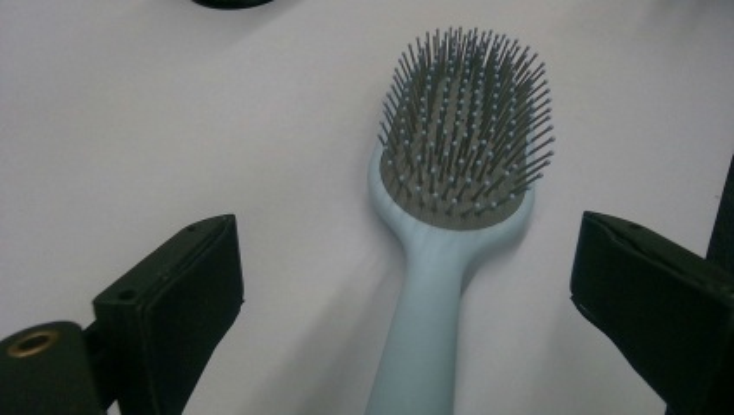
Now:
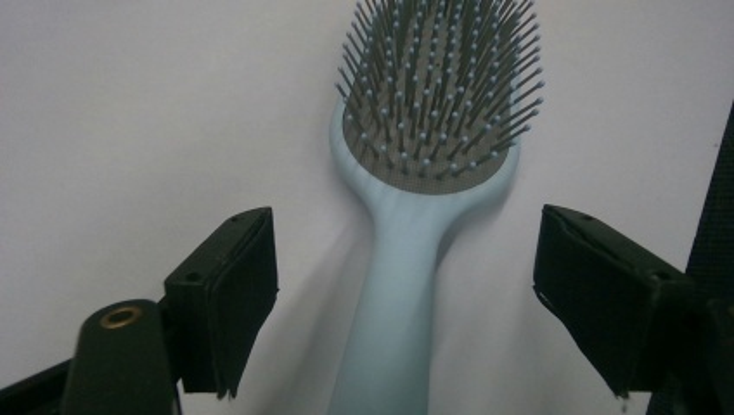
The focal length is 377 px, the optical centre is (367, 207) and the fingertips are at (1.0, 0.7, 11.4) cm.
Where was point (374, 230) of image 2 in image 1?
[406, 261]
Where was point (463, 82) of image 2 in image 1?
[485, 135]
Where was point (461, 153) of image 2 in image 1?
[483, 195]
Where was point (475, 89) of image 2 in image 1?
[495, 141]
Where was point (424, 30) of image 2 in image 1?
[451, 91]
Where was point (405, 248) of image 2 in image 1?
[434, 276]
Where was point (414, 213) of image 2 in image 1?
[442, 246]
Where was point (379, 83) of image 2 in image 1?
[413, 135]
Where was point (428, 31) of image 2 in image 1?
[454, 93]
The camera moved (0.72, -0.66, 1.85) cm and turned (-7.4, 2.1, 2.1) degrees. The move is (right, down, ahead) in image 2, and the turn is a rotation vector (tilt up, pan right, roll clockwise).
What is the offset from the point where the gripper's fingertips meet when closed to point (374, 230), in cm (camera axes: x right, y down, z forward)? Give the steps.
In image 1: (406, 261)
Lens distortion: small
With the camera's turn undone = (406, 261) rotated by (7.4, -2.1, -2.1) degrees = (393, 211)
Disparity in x = 393 − 374 = 19 px
Pixels from centre = 393 − 367 = 26 px
Depth = (focal length × move right − pixels from centre × move ahead) / disparity = (377 × 0.72 − 26 × 1.85) / 19 = (271.44 − 48.1) / 19 = 223.34 / 19 = 11.8 cm
Right of the camera = (x − centre x) × depth / focal length = (374 − 367) × 11.8 / 377 = 0.2 cm
Down from the camera = (y − centre y) × depth / focal length = (230 − 207) × 11.8 / 377 = 0.7 cm
Offset = (right, down, depth) − fingertips = (0.2, 0.7, 11.8) − (1.0, 0.7, 11.4) = (-0.8, 0.0, 0.4) cm
Would the fingertips close on that exact spot? yes
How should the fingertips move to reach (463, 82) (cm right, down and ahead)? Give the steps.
In image 1: (485, 135)
Lens distortion: small
With the camera's turn undone = (485, 135) rotated by (7.4, -2.1, -2.1) degrees = (470, 80)
Disparity in x = 470 − 463 = 7 px, too small to triangulate
Depth ≈ 12.5 cm
Right of the camera = (x − centre x) × depth / focal length = (463 − 367) × 12.5 / 377 = 3.2 cm
Down from the camera = (y − centre y) × depth / focal length = (82 − 207) × 12.5 / 377 = -4.1 cm
Offset = (right, down, depth) − fingertips = (3.2, -4.1, 12.5) − (1.0, 0.7, 11.4) = (2.2, -4.8, 1.1) cm
Would the fingertips close on that exact spot? no
